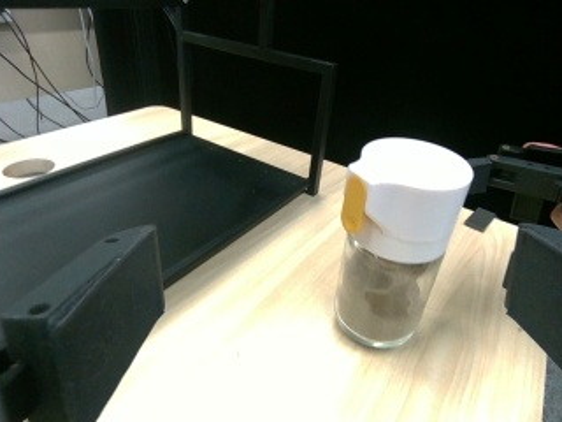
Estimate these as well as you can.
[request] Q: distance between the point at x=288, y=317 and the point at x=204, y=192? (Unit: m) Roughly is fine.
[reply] ~0.17 meters
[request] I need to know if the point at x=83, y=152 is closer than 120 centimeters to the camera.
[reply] Yes
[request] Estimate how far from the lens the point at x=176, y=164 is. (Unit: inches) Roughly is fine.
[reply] ~17 inches
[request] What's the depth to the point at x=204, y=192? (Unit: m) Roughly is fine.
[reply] ~0.39 meters
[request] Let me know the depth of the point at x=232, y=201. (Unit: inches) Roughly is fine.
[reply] ~15 inches
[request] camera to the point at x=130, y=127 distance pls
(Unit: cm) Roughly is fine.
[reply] ~56 centimeters
